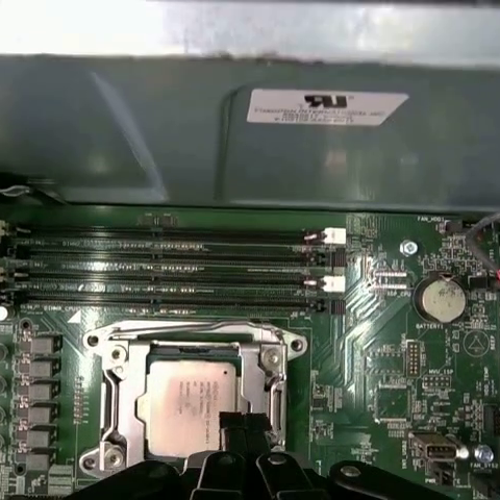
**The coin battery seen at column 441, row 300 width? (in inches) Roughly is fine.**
approximately 1 inch

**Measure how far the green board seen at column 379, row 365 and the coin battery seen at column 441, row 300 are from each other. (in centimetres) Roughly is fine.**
approximately 4 centimetres

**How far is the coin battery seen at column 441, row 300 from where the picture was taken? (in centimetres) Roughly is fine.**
approximately 19 centimetres

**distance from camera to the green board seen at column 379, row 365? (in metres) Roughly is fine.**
approximately 0.19 metres

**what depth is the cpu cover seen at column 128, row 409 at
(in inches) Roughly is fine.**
approximately 7 inches

